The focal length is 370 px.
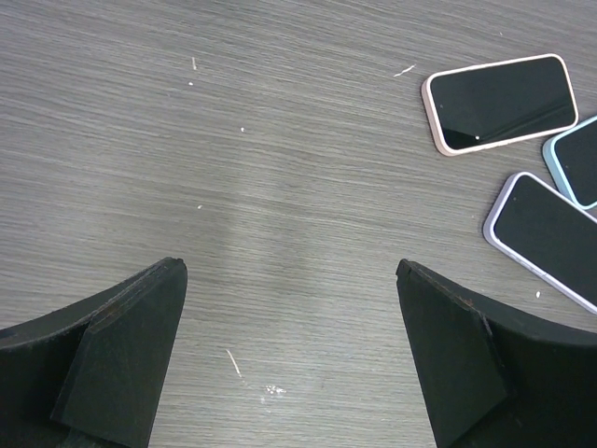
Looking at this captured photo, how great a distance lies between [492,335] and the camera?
8.0 cm

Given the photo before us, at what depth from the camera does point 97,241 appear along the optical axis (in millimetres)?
274

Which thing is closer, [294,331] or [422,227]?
[294,331]

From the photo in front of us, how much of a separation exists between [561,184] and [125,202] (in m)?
0.385

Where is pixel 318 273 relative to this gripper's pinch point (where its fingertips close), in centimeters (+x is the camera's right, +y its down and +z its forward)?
(1.9, 2.1, 15.2)

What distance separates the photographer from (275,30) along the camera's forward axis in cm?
31.5

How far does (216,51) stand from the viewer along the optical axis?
0.304 meters

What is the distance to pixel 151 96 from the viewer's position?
0.955ft

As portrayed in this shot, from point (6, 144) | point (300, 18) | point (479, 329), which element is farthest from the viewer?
point (300, 18)

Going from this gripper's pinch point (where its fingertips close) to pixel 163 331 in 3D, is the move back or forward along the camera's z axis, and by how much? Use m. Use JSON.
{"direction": "back", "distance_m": 0.024}

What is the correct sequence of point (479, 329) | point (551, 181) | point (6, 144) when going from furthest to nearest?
point (551, 181), point (6, 144), point (479, 329)

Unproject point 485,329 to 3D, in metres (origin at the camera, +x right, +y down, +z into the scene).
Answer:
(0.043, 0.024, 0.083)

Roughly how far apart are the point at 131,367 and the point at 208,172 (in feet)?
0.692

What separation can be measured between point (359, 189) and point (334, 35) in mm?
140

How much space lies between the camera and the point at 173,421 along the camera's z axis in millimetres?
271

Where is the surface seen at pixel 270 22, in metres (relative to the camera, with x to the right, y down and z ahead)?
(-0.025, -0.176, 0.315)

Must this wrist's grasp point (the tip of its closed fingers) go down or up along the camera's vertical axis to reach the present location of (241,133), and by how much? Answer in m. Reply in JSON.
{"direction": "up", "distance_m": 0.095}

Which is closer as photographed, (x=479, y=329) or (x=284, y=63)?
(x=479, y=329)

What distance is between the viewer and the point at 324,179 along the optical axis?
0.309m

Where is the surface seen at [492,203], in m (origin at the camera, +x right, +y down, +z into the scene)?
(0.178, -0.020, 0.336)

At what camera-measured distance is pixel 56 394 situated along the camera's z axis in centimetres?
7.0

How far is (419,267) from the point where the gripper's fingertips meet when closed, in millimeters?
50

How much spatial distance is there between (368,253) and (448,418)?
210 millimetres

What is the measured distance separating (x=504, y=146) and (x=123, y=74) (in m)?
0.341

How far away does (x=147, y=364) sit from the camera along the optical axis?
4.41 inches

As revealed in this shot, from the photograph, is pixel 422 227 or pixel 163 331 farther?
pixel 422 227

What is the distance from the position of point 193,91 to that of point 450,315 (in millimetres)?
270
